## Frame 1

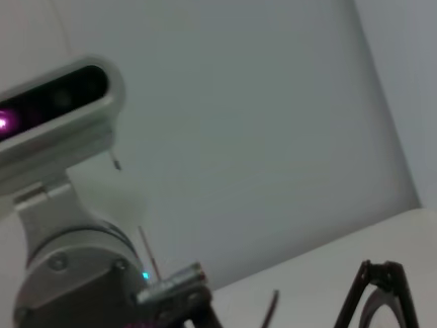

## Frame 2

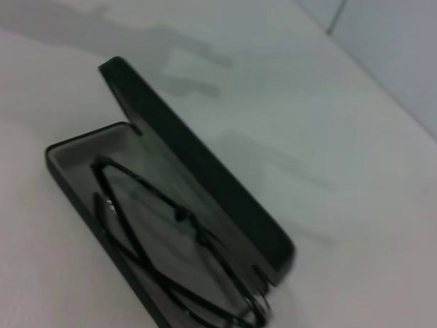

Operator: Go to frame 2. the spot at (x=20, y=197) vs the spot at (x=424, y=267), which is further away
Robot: the spot at (x=424, y=267)
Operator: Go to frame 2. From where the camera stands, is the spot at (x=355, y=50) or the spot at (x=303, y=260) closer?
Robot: the spot at (x=303, y=260)
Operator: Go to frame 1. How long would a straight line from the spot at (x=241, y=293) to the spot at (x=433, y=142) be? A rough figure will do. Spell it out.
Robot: twenty-seven centimetres
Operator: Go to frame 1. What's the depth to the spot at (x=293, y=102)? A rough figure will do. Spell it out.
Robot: seventy-three centimetres
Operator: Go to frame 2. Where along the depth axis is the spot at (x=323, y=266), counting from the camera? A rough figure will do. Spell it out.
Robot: thirty centimetres
